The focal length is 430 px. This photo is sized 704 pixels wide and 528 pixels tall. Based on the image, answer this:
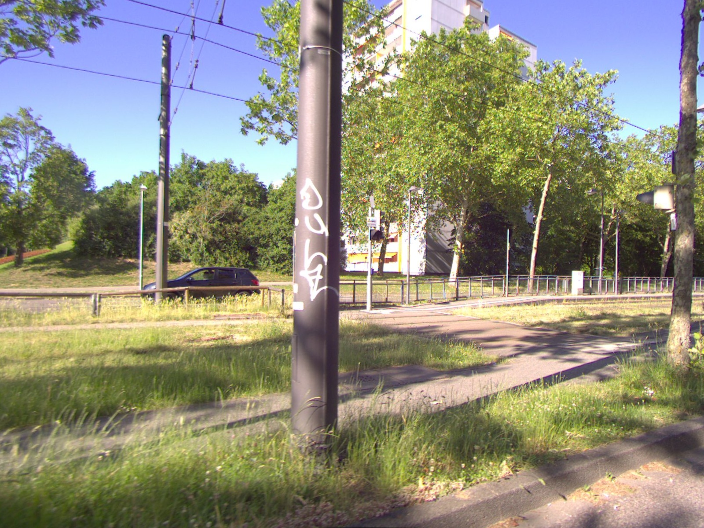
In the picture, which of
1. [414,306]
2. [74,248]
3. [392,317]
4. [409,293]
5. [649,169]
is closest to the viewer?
[392,317]

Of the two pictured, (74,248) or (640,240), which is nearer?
(74,248)

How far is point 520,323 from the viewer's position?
11406 millimetres

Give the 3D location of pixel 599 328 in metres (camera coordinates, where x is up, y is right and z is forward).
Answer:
(-1.51, 5.98, 10.21)

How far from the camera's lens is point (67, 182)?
33.9 meters

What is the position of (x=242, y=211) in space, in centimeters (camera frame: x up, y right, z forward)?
(464, -1007, 4042)

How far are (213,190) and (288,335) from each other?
35005mm

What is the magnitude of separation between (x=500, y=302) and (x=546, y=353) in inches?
389

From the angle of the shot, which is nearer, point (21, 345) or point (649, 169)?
point (21, 345)

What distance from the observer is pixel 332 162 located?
116 inches

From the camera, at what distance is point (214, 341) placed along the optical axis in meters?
7.93

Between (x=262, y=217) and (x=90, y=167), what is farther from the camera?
(x=90, y=167)

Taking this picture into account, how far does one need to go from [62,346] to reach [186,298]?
5.93m

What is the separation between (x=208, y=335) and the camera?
8.86m

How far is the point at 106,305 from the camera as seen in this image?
12253 mm

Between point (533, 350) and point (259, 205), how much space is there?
37950mm

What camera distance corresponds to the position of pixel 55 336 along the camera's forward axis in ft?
26.8

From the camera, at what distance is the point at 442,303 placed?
16339 mm

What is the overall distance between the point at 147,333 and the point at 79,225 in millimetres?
33768

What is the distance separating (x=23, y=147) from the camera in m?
34.3

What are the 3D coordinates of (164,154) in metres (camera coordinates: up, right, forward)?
(3.29, -5.83, 13.75)

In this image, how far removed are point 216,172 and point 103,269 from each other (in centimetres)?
1569

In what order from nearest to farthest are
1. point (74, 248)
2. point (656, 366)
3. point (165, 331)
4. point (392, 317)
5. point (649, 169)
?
point (656, 366)
point (165, 331)
point (392, 317)
point (649, 169)
point (74, 248)
